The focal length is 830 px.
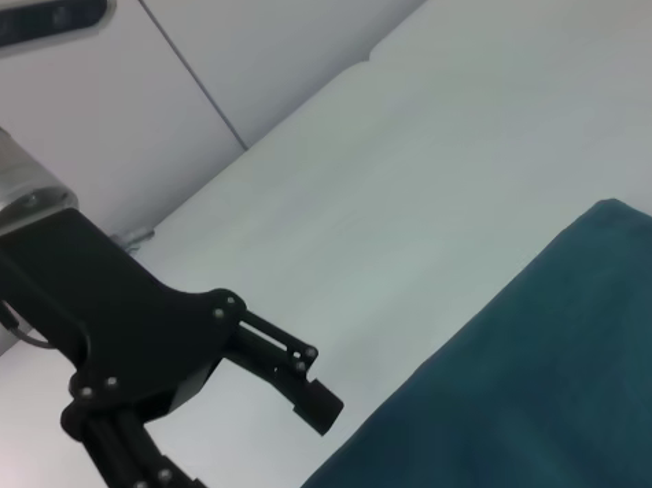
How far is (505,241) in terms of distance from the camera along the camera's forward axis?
0.541m

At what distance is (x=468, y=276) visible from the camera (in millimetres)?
536

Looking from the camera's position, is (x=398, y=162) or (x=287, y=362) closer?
(x=287, y=362)

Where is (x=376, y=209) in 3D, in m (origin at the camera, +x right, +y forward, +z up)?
(0.041, 0.663, 0.028)

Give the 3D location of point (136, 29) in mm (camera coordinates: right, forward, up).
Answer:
(-183, 831, 208)

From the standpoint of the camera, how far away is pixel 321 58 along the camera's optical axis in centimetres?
92.4

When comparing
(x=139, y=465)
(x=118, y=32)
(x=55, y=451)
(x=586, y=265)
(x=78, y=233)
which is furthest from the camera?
(x=118, y=32)

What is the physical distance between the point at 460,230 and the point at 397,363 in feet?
0.392

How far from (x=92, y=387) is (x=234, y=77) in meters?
0.624

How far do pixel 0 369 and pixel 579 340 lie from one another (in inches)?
23.19

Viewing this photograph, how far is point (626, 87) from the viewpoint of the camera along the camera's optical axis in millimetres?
602

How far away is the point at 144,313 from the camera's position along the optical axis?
330mm

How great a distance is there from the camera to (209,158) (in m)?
0.897

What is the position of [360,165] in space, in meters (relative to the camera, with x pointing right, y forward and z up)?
(0.030, 0.735, 0.070)

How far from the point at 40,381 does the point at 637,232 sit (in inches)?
20.87

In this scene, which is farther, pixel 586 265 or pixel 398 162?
pixel 398 162

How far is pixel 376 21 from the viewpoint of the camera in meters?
0.942

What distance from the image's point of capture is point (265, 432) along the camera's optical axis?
1.739 ft

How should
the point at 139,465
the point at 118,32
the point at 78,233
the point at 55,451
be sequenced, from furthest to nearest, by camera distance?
the point at 118,32
the point at 55,451
the point at 78,233
the point at 139,465

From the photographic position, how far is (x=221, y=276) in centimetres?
72.0

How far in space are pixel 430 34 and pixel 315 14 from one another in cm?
12.9

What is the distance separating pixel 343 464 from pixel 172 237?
422mm

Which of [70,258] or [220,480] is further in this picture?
[220,480]
